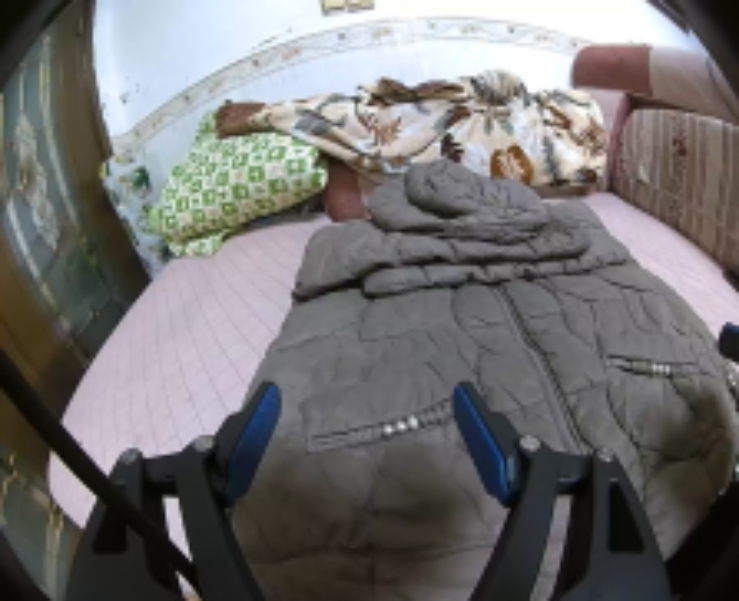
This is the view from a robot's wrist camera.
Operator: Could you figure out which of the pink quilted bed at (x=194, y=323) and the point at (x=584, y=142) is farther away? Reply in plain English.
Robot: Between the pink quilted bed at (x=194, y=323) and the point at (x=584, y=142), the more distant from the lens is the point at (x=584, y=142).
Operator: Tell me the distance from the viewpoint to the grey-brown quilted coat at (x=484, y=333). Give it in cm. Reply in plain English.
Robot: The distance between the lens and the grey-brown quilted coat at (x=484, y=333) is 24.8 centimetres.
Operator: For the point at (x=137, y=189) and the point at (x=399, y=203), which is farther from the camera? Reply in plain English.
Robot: Of the two, the point at (x=137, y=189) and the point at (x=399, y=203), the farther is the point at (x=137, y=189).
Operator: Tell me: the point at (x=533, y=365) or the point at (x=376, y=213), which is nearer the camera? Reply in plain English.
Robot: In the comparison between the point at (x=533, y=365) and the point at (x=376, y=213), the closer to the camera is the point at (x=533, y=365).
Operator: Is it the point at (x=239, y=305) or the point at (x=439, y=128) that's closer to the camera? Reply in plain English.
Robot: When the point at (x=239, y=305) and the point at (x=439, y=128) are compared by distance to the camera, the closer is the point at (x=239, y=305).
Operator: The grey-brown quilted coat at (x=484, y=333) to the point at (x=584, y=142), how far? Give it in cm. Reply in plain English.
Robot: The straight-line distance between the grey-brown quilted coat at (x=484, y=333) and the point at (x=584, y=142) is 74.2 centimetres.
